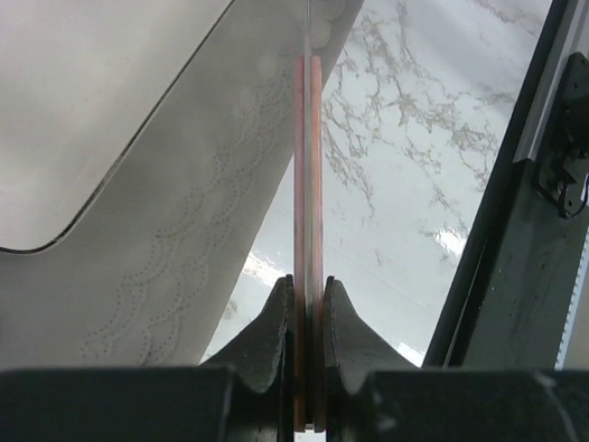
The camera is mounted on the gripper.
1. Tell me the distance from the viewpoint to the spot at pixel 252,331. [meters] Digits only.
0.097
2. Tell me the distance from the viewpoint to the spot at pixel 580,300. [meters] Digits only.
0.449
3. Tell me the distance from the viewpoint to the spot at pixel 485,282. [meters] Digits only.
0.398
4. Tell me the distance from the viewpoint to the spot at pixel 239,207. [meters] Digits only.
0.294
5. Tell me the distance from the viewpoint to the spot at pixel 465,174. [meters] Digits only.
0.405
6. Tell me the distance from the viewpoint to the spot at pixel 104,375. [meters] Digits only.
0.035
